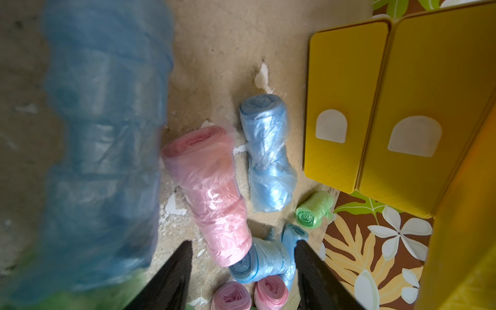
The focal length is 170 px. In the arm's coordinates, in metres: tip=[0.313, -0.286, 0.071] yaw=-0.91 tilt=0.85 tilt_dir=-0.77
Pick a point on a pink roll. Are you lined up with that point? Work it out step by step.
Pink roll: at (212, 188)
Where the gripper would land if lowered vertically: (215, 225)
Offset right in the image ≈ 0.001 m
Offset up in the image ≈ 0.026 m
Image right, in the arm's axes = (cos(yaw), sin(yaw)) = (cos(-0.91), sin(-0.91)) = (0.614, -0.790)
Image up, in the arm's axes = (-sin(yaw), cos(yaw)) = (0.790, 0.614)
Move = offset right × image right + offset up × image up = 0.001 × (0.614, -0.790) + 0.026 × (0.790, 0.614) = (0.021, 0.015) m
New position = tip + move = (0.313, -0.286) + (0.021, 0.015) = (0.334, -0.271) m
Length of the move = √(0.021² + 0.015²) = 0.026 m
Lined up (within 0.02 m)? 0.026 ≥ 0.02, so no
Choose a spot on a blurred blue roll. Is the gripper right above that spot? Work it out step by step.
Blurred blue roll: at (102, 134)
Where the gripper would land if lowered vertically: (215, 225)
Offset right in the image ≈ -0.043 m
Offset up in the image ≈ 0.065 m
Image right, in the arm's axes = (cos(yaw), sin(yaw)) = (cos(-0.91), sin(-0.91)) = (0.614, -0.790)
Image up, in the arm's axes = (-sin(yaw), cos(yaw)) = (0.790, 0.614)
Move = offset right × image right + offset up × image up = -0.043 × (0.614, -0.790) + 0.065 × (0.790, 0.614) = (0.025, 0.074) m
New position = tip + move = (0.313, -0.286) + (0.025, 0.074) = (0.338, -0.212) m
Length of the move = √(0.025² + 0.074²) = 0.078 m
Lined up (within 0.02 m)? 0.078 ≥ 0.02, so no
